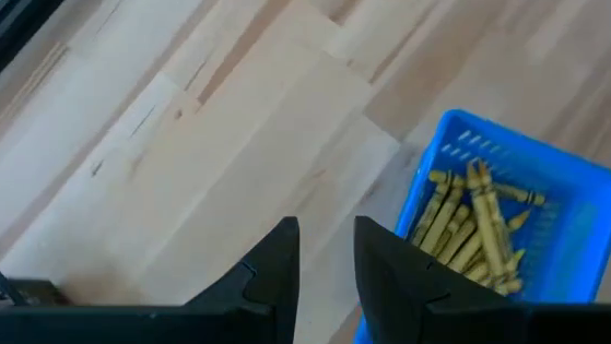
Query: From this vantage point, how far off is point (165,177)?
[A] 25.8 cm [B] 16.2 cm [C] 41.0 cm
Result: A
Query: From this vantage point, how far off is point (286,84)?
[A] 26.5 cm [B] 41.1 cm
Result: A
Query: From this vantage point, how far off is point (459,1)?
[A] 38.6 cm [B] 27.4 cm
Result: B
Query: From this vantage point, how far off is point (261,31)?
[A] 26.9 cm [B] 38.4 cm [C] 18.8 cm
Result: A
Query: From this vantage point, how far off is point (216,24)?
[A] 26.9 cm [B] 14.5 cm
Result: A
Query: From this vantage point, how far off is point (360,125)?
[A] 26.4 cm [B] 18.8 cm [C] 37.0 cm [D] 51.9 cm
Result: A
